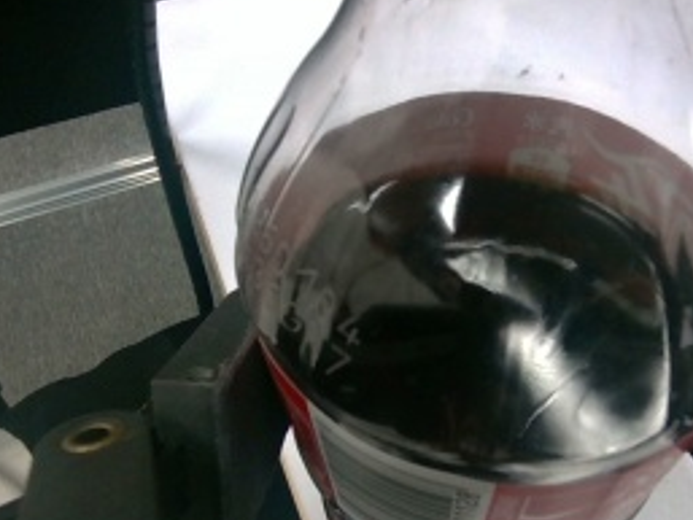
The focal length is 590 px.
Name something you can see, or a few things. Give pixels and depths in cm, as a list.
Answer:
- bottle [500, 292]: 6.1 cm

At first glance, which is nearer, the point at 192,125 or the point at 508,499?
the point at 508,499

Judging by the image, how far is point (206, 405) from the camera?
7.1cm

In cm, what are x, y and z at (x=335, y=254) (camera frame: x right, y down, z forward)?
(-0.1, -0.1, 6.9)

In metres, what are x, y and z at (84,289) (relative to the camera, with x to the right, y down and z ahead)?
(-0.457, 0.054, 1.103)

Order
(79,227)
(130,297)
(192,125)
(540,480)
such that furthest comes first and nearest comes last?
(79,227) > (130,297) > (192,125) > (540,480)

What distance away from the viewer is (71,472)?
0.209ft

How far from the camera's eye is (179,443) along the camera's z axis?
0.07m

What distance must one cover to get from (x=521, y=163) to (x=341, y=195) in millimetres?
21

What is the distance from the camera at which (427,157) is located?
0.222 feet

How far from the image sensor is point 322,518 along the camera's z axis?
17.8 centimetres

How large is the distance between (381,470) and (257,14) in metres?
0.39

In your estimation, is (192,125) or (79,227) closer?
(192,125)

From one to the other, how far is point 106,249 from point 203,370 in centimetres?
116.6

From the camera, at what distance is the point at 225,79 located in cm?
35.7

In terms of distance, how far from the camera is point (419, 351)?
0.06 m

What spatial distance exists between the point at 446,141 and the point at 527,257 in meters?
0.02

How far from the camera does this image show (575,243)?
0.06m
